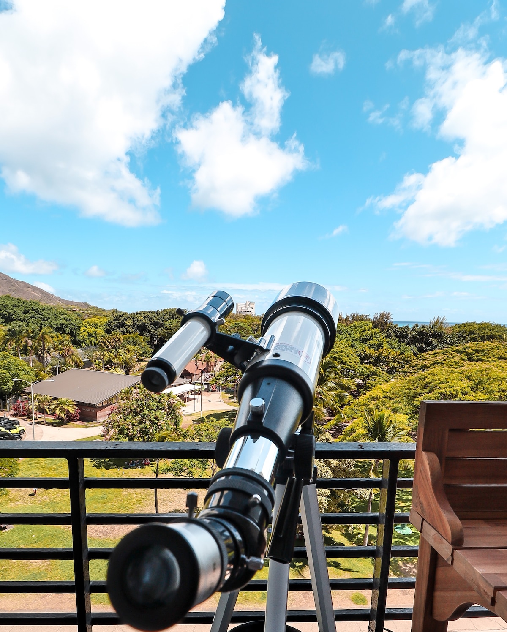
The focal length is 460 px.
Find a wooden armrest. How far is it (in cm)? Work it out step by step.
Location: (435, 499)
Edges: (420, 452), (453, 545)
Apparent size = sqrt((453 - 420)^2 + (545 - 452)^2) = 99 px
True size ≈ 27.9 cm
Distance from the camera = focal length * true size / apparent size = 460 * 27.9 / 99 = 129.6 cm
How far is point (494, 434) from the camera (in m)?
1.352
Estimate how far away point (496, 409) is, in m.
1.343
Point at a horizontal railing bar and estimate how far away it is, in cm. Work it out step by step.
Location: (294, 583)
Edges: (0, 587), (414, 583)
Apparent size = sqrt((414 - 0)^2 + (587 - 583)^2) = 414 px
True size ≈ 135.4 cm
Distance from the camera = focal length * true size / apparent size = 460 * 135.4 / 414 = 150.4 cm
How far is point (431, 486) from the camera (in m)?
1.300
